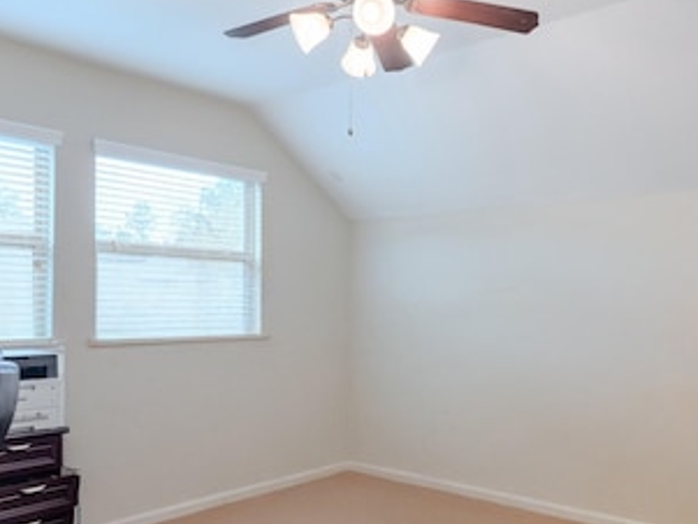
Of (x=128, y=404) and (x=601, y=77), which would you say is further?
(x=128, y=404)

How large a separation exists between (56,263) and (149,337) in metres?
0.72

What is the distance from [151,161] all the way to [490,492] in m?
3.13

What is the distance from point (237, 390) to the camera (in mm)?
4881

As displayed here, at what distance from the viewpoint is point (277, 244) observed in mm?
5213

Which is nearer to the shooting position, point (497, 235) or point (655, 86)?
point (655, 86)

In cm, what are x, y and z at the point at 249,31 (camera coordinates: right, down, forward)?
(-36, -86, 273)

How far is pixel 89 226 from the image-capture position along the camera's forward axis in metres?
4.23

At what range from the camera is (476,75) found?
3.93 m

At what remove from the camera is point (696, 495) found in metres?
3.67

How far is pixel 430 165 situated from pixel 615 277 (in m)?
1.44

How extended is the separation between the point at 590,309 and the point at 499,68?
157cm

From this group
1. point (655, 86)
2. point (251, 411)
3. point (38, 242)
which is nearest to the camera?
point (655, 86)

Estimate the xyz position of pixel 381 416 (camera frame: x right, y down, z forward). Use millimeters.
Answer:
(270, 1226, 5419)

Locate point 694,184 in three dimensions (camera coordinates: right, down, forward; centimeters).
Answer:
(195, -44, 377)

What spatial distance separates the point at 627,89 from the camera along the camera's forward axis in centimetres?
352

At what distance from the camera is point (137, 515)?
14.0 feet

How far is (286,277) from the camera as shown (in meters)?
5.27

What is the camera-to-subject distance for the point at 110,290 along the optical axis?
435cm

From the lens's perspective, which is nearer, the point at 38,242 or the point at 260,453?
the point at 38,242

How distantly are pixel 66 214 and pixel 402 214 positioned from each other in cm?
232

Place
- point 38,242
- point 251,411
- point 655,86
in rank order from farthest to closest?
point 251,411 → point 38,242 → point 655,86

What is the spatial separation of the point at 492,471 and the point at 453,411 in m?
0.52
